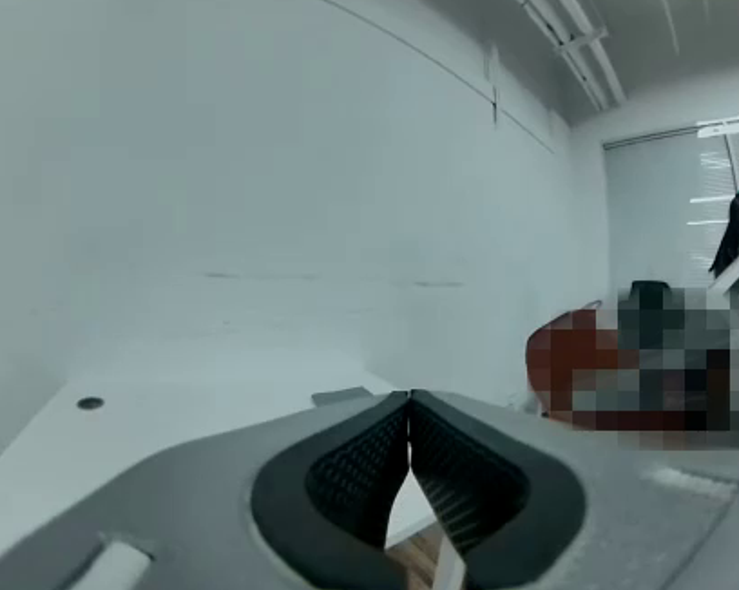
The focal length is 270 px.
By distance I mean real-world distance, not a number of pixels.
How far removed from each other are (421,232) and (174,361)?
0.908 m

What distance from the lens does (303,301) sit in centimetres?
83.4

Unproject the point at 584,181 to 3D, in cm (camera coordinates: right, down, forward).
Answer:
(184.9, -96.2, 179.0)

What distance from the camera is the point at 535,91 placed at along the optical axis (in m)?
1.495

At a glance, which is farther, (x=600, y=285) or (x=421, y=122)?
(x=600, y=285)

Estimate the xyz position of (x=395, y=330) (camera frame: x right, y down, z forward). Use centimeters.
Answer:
(9.5, 13.2, 100.8)

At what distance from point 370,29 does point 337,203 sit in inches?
31.25

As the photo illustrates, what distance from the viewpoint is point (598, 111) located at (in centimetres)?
157.5

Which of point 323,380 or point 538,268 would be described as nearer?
point 323,380

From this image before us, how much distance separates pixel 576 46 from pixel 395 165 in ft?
5.334

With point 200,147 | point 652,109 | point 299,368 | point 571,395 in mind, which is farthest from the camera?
point 652,109

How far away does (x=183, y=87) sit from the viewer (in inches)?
23.00

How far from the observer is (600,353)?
0.171 m

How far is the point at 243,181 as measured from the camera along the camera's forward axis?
2.346 ft

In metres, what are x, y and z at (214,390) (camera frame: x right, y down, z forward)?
(-0.425, 0.264, 0.712)

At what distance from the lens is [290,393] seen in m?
0.749

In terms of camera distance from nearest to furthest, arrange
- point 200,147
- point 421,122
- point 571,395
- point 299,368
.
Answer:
point 571,395
point 200,147
point 299,368
point 421,122

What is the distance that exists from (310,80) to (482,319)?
4.072ft

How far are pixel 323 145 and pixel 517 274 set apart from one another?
1205 mm

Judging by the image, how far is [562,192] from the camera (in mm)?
1700

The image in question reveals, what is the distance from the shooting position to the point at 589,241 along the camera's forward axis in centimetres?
179.8

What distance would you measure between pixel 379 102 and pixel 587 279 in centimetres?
210.8

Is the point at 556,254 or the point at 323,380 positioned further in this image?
the point at 556,254
